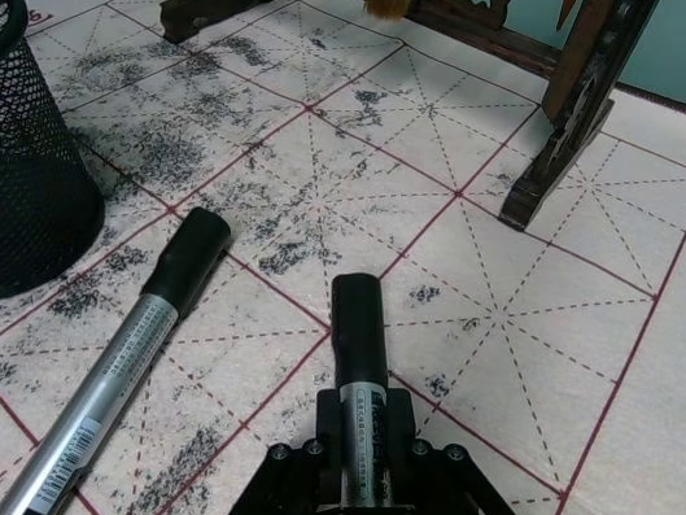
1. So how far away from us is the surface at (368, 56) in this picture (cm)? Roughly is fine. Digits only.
33
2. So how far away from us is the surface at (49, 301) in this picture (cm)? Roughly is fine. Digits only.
21
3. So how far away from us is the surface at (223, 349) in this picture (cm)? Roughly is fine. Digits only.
20
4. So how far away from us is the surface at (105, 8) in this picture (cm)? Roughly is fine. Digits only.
36
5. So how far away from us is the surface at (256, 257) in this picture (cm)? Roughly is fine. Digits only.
23
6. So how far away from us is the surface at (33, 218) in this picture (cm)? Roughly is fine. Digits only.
20
